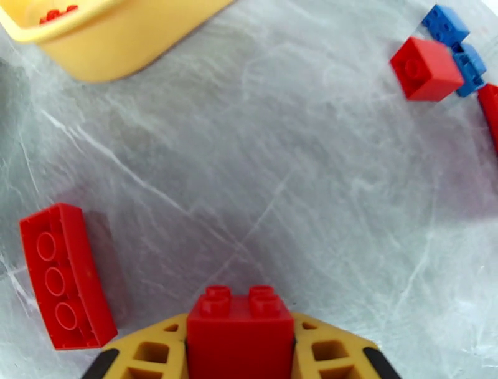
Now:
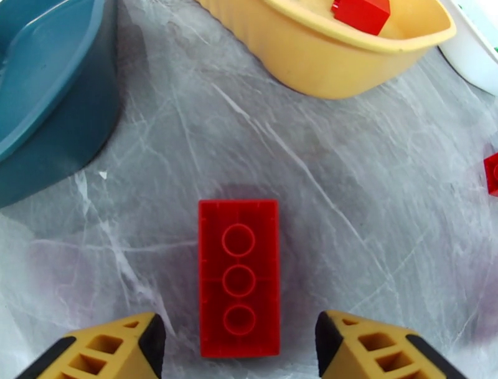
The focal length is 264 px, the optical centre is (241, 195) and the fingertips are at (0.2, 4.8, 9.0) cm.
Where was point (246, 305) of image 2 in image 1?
[65, 302]
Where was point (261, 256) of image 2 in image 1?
[62, 256]
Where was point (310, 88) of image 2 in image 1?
[100, 76]
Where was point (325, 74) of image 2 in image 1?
[91, 60]
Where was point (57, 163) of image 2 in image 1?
out of view
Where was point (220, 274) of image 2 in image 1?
[43, 278]
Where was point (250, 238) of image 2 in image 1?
[52, 242]
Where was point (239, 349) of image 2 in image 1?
[75, 342]
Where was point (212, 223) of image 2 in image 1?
[29, 237]
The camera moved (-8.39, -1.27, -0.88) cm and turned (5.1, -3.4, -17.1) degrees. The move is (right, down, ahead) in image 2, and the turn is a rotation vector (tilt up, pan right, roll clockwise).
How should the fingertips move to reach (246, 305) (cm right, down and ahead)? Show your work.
Match in image 1: (65, 302)
Lens distortion: too large to triangulate
Depth by eye ≈ 9.5 cm
Right of the camera ≈ 0.2 cm
Down from the camera ≈ 4.2 cm
From the fingertips = (right, down, depth) - fingertips = (0.2, 4.2, 9.5) - (0.2, 4.8, 9.0) = (0.0, -0.6, 0.5) cm
Would the fingertips close on that exact spot? maybe
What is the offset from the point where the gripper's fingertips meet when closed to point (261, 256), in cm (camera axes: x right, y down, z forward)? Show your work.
Match in image 1: (62, 256)
Lens distortion: too large to triangulate
Depth by eye ≈ 10.0 cm
Right of the camera = (x - centre x) · depth / focal length = (261 - 241) · 10.0 / 264 = 0.8 cm
Down from the camera = (y - centre y) · depth / focal length = (256 - 195) · 10.0 / 264 = 2.3 cm
From the fingertips = (right, down, depth) - fingertips = (0.8, 2.3, 10.0) - (0.2, 4.8, 9.0) = (0.6, -2.5, 1.0) cm
Would the fingertips close on that exact spot? no
